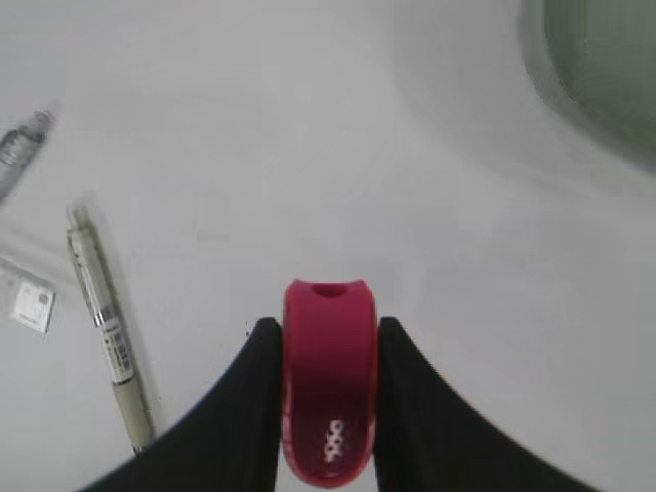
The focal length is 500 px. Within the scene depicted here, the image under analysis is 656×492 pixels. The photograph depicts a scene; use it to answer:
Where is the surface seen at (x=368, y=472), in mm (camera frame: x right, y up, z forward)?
(20, -129, 266)

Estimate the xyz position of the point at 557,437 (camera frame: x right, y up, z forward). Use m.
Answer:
(0.108, -0.100, 0.242)

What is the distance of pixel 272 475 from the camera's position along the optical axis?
89mm

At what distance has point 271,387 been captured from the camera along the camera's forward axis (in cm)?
8.7

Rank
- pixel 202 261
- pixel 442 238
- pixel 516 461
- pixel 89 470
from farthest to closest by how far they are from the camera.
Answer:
pixel 89 470 > pixel 202 261 > pixel 442 238 > pixel 516 461

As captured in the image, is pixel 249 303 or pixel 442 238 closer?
pixel 442 238

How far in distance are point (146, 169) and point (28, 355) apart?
0.14 m

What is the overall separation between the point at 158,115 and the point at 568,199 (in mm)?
188

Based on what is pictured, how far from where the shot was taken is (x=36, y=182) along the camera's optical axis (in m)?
0.26

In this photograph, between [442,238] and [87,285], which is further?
[87,285]

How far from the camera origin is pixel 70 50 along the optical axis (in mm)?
237

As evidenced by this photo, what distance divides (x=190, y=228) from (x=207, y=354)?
2.72 inches

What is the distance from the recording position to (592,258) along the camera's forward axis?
0.719ft

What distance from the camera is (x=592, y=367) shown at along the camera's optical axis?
0.23m

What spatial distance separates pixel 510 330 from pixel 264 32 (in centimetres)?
17.4

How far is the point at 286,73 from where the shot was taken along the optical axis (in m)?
0.22

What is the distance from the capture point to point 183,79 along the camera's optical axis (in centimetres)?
23.2
